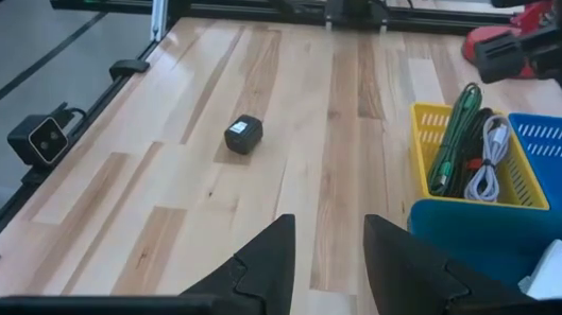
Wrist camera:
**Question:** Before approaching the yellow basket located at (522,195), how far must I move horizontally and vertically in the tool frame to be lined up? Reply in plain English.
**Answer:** Move 21.4 centimetres to the right and 9.1 centimetres down.

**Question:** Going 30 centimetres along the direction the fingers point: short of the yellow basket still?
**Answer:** No

